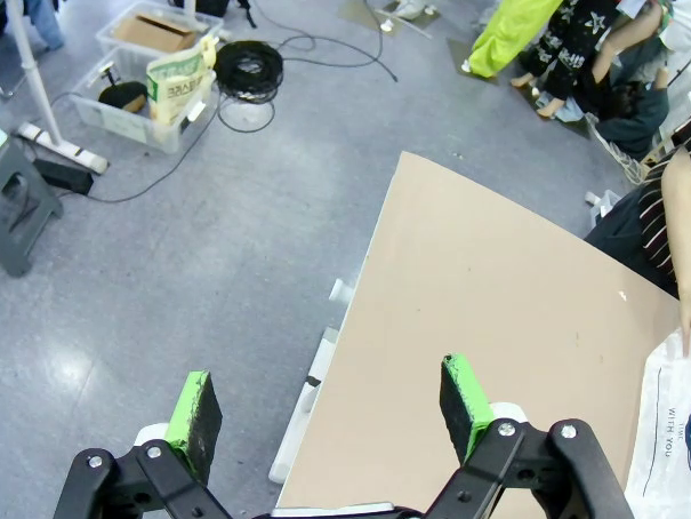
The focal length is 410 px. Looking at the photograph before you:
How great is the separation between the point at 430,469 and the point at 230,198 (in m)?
1.38

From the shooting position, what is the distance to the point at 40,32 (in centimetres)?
147.5

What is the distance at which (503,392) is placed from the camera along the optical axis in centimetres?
44.8

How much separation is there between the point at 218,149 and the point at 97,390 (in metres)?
1.07

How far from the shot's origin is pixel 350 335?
0.43m

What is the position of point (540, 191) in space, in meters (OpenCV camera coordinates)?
(1.039, -0.371, 2.017)

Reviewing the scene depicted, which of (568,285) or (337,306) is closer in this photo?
(568,285)

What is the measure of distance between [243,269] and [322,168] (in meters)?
0.57

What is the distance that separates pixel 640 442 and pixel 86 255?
1.68 meters

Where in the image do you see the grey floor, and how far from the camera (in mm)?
(154,279), 1362 mm

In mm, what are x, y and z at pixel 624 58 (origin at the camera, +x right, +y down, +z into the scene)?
(2172, -1610, 2459)

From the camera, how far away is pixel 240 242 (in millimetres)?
1497

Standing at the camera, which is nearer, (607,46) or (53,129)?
(53,129)

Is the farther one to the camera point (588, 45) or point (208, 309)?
point (588, 45)

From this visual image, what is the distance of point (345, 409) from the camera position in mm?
392

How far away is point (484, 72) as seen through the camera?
7.615 feet

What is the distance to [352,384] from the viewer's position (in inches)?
16.04

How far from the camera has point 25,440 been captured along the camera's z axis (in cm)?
101.0
